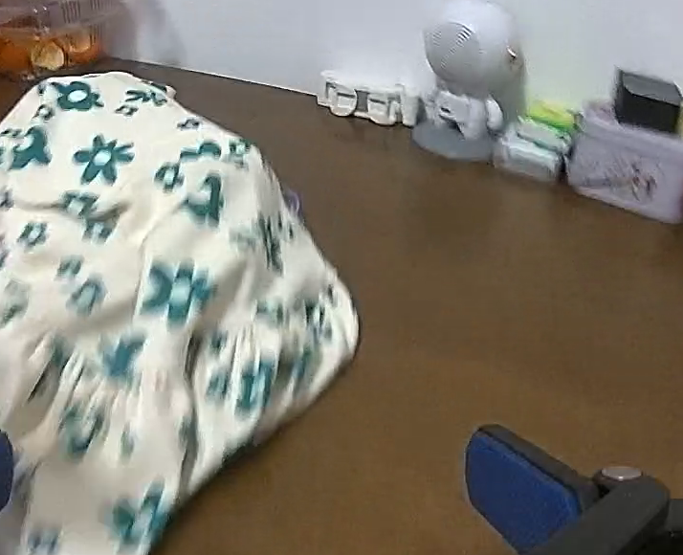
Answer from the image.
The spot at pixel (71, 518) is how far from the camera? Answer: roughly 0.23 metres
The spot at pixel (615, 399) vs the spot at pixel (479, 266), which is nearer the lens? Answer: the spot at pixel (615, 399)
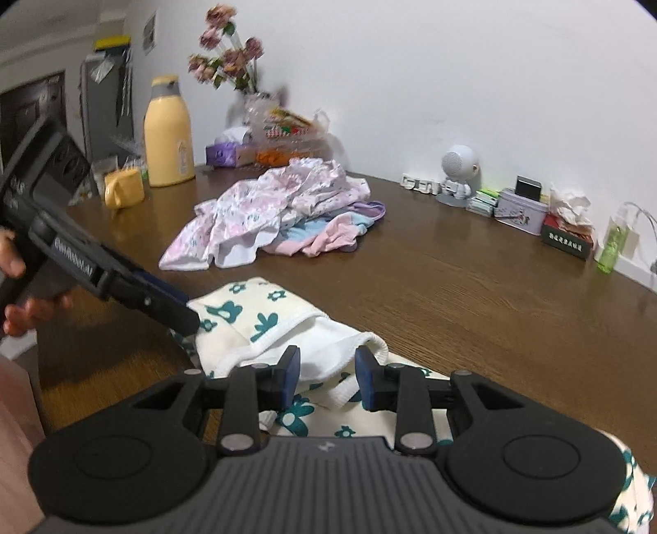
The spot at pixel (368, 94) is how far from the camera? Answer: roughly 0.69 metres
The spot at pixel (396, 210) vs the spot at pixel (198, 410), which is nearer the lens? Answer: the spot at pixel (198, 410)
